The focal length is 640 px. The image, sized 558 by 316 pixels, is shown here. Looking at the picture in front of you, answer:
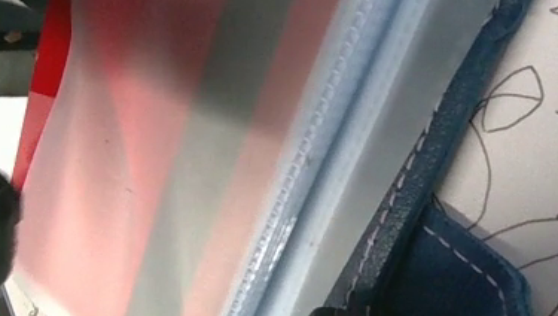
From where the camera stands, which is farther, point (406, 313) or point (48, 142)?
point (48, 142)

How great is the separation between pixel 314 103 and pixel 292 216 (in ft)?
0.059

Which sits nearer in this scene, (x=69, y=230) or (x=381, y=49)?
(x=381, y=49)

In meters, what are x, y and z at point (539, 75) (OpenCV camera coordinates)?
(0.032, -0.010, 0.074)

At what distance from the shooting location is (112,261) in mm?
120

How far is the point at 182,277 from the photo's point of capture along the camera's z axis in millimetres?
109

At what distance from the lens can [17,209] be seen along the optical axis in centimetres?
8.0

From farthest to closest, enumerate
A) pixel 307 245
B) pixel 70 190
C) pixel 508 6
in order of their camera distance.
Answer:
pixel 70 190
pixel 307 245
pixel 508 6

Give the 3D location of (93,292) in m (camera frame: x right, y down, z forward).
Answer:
(-0.034, 0.025, 0.125)

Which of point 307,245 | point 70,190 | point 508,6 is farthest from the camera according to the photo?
point 70,190

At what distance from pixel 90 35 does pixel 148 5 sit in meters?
0.016

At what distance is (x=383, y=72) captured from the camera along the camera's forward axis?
0.081m

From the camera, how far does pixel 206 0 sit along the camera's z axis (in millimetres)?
93

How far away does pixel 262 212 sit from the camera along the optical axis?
9.5 cm

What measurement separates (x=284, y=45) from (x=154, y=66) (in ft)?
0.087

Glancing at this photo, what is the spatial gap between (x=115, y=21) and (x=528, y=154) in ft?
0.225

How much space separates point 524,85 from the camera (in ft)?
0.248

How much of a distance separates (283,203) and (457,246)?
25 mm

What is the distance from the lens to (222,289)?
0.103m

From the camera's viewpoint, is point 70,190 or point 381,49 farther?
point 70,190

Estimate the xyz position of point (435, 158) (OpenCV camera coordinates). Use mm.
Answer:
(21, 0, 83)

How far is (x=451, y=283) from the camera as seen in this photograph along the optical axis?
84 millimetres

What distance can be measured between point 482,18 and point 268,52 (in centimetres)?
2.9
